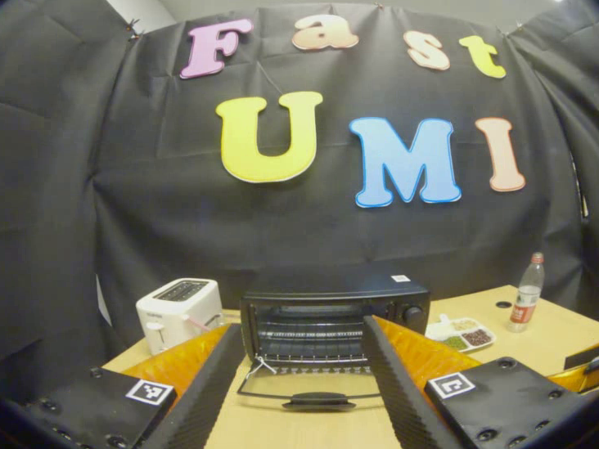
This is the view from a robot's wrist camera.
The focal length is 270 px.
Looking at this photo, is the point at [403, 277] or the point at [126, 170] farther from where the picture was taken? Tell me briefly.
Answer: The point at [126, 170], it's more distant.
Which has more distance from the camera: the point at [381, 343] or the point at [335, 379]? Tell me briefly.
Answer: The point at [335, 379] is deeper.
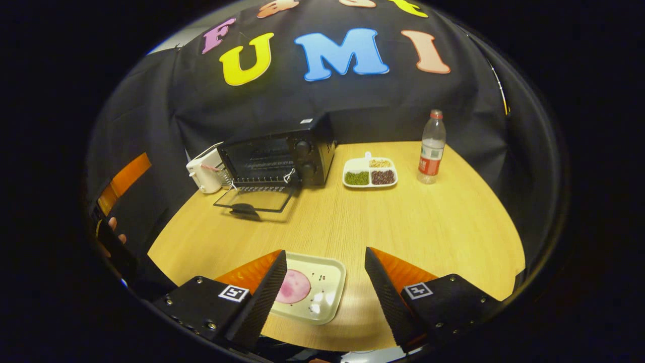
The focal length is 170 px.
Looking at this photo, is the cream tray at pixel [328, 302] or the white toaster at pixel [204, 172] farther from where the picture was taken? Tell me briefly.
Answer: The white toaster, it's more distant.
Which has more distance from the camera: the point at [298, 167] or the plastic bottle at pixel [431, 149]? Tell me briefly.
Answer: The point at [298, 167] is deeper.
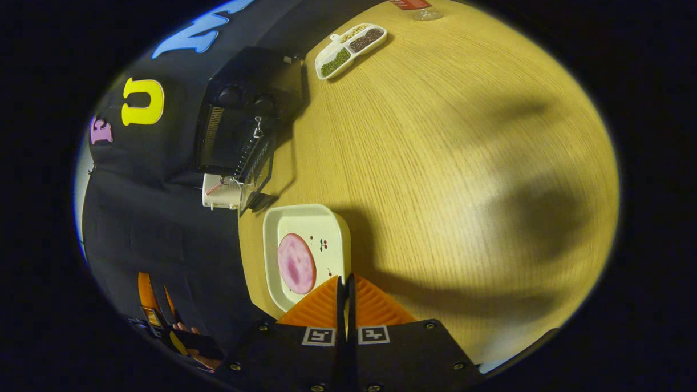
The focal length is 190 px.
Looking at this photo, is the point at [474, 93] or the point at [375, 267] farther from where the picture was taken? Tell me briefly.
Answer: The point at [375, 267], it's more distant.
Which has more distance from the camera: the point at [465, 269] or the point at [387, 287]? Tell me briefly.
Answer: The point at [387, 287] is deeper.
